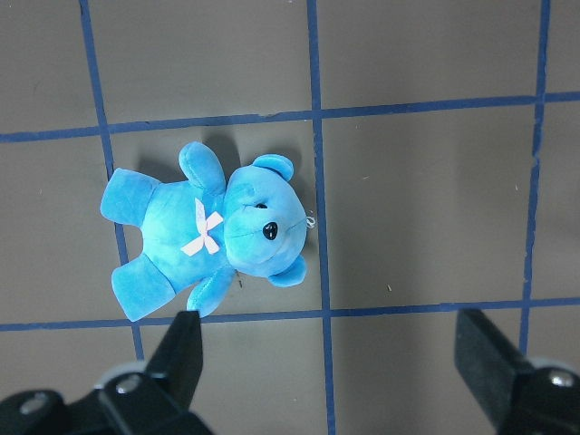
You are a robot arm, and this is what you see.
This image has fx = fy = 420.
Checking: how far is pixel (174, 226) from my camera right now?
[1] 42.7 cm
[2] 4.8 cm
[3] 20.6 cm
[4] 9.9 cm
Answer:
[1]
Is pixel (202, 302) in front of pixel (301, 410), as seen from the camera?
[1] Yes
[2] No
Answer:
[1]
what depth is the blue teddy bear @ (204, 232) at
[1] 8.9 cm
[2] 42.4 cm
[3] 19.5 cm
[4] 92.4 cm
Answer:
[2]
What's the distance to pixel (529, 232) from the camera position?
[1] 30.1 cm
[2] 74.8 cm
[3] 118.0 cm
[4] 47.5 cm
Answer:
[4]
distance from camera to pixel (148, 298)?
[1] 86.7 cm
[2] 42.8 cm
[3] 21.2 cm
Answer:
[2]
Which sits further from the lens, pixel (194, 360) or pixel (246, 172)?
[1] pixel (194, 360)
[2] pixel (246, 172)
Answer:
[2]
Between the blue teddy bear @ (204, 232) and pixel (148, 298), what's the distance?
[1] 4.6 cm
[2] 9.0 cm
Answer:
[2]
